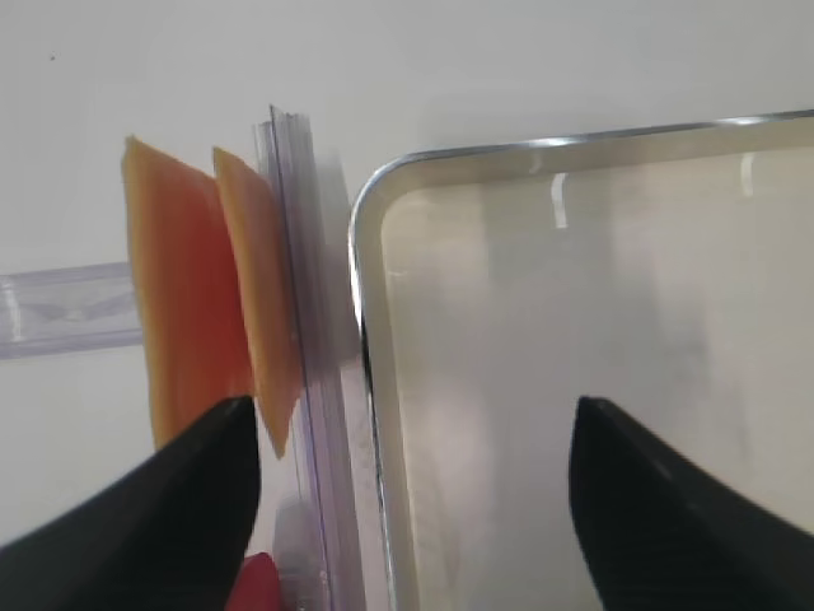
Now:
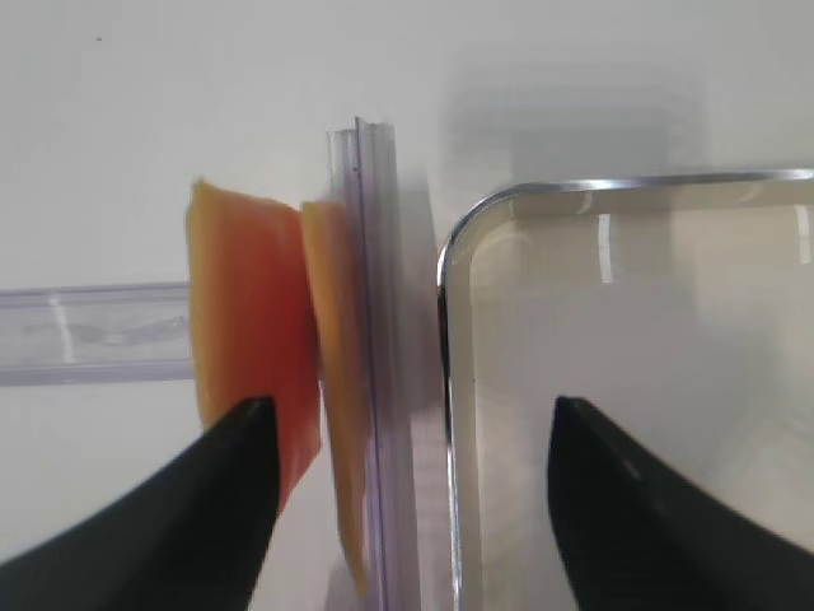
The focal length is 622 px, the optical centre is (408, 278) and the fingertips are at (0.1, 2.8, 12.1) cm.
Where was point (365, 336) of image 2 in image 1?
[293, 296]
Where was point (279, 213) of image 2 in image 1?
[206, 180]
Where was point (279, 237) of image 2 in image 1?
[207, 201]
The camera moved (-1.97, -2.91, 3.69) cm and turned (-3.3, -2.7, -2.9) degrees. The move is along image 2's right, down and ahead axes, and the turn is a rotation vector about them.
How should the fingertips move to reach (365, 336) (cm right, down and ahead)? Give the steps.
Match in image 1: (293, 296)
Lens distortion: small
With the camera's turn undone = (293, 296) rotated by (3.3, 2.7, 2.9) degrees = (323, 255)
Parallax in y = 255 - 336 = -81 px
Pixels from centre = 255 - 278 = -23 px
Depth = (focal length * move down - pixels from centre * move ahead) / parallax = (622 * (-2.91) - (-23) * 3.69) / (-81) = (-1810.02 - (-84.87)) / (-81) = -1725.15 / (-81) = 21.3 cm
Right of the camera = (x - centre x) * depth / focal length = (365 - 408) * 21.3 / 622 = -1.5 cm
Down from the camera = (y - centre y) * depth / focal length = (336 - 278) * 21.3 / 622 = 2.0 cm
From the fingertips = (right, down, depth) - fingertips = (-1.5, 2.0, 21.3) - (0.1, 2.8, 12.1) = (-1.6, -0.8, 9.2) cm
Would closing now pinch that exact spot? no
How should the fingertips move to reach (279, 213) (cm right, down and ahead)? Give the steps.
Match in image 1: (206, 180)
Lens distortion: small
With the camera's turn undone = (206, 180) rotated by (3.3, 2.7, 2.9) degrees = (242, 135)
Parallax in y = 135 - 213 = -78 px
Pixels from centre = 135 - 278 = -143 px
Depth = (focal length * move down - pixels from centre * move ahead) / parallax = (622 * (-2.91) - (-143) * 3.69) / (-78) = (-1810.02 - (-527.67)) / (-78) = -1282.35 / (-78) = 16.4 cm
Right of the camera = (x - centre x) * depth / focal length = (279 - 408) * 16.4 / 622 = -3.4 cm
Down from the camera = (y - centre y) * depth / focal length = (213 - 278) * 16.4 / 622 = -1.7 cm
From the fingertips = (right, down, depth) - fingertips = (-3.4, -1.7, 16.4) - (0.1, 2.8, 12.1) = (-3.5, -4.5, 4.3) cm
Would closing now pinch that exact spot? no
